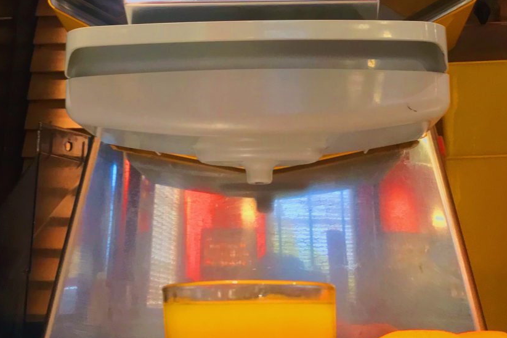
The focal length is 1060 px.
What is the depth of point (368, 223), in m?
0.660
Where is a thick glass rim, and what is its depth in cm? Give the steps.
Position in the image: (251, 284)
Opposite edges: (161, 287), (332, 285)
Size in pixels = √((332 − 161)² + (287 − 285)²) = 171 px
Physical size ≈ 8.0 cm
Distance from the camera = focal length × physical size ÷ size in pixels = 1060 × 8.0 ÷ 171 = 49.6 cm
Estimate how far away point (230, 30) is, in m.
0.525
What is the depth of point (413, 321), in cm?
64.0
